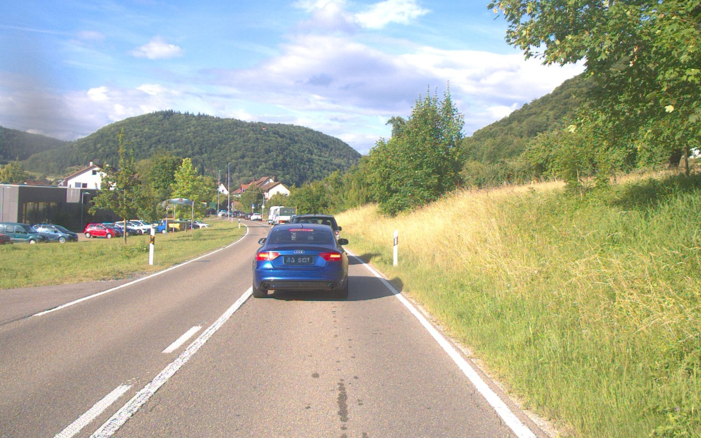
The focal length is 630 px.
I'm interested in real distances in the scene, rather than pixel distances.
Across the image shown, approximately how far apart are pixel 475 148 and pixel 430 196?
429 centimetres

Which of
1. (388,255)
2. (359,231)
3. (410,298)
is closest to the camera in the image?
(410,298)

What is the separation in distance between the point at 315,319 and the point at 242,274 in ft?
25.5

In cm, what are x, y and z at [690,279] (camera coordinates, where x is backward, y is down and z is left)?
(-891, 82, -486)

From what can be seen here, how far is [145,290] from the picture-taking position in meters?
13.2

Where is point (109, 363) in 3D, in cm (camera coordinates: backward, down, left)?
(-653, 143, 250)

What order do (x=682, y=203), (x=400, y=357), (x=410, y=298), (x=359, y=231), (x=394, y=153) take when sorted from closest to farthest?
(x=400, y=357) < (x=682, y=203) < (x=410, y=298) < (x=359, y=231) < (x=394, y=153)

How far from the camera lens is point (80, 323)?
895 centimetres

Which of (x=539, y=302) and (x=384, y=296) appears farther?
(x=384, y=296)

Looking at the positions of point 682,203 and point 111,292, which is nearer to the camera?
point 682,203

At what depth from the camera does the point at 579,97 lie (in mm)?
12035

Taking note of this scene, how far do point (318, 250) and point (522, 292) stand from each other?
3555 millimetres

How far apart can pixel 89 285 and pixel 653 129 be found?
1182cm

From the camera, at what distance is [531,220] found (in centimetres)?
1944

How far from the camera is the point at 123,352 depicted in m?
7.03

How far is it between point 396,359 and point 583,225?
32.7 feet

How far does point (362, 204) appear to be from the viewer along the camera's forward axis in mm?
69536

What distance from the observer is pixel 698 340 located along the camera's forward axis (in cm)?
619

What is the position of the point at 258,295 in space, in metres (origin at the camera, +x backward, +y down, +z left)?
(-11.42, 1.32, 1.68)

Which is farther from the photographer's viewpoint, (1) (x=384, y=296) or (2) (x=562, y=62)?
(1) (x=384, y=296)

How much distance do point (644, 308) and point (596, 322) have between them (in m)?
0.92

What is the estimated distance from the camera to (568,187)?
20.6 metres

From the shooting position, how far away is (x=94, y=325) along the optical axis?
8.78 meters
